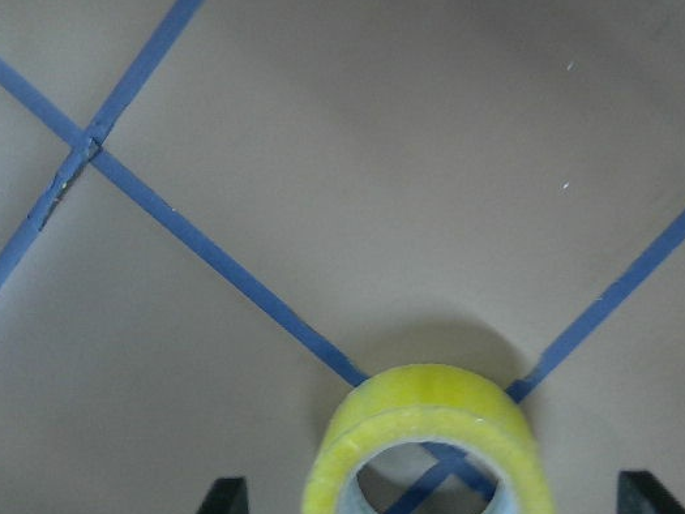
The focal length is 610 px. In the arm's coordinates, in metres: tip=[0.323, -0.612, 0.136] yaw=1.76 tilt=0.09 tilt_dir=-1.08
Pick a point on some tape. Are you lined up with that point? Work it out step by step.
Tape: pixel (420, 403)
Spot straight below the gripper: (433, 345)
Error right in the image ≈ -0.005 m
Error up in the image ≈ -0.014 m
Image right, in the arm's axes = (cos(yaw), sin(yaw)) = (cos(1.76), sin(1.76)) = (-0.188, 0.982)
Image up, in the arm's axes = (-sin(yaw), cos(yaw)) = (-0.982, -0.188)
Move = error right × image right + error up × image up = -0.005 × (-0.188, 0.982) + (-0.014) × (-0.982, -0.188) = (0.015, -0.002) m
Goal = tip + move = (0.323, -0.612) + (0.015, -0.002) = (0.338, -0.614) m
Distance to move = √(0.015² + (-0.002)²) = 0.015 m
Lined up (within 0.02 m)? 0.015 < 0.02, so yes
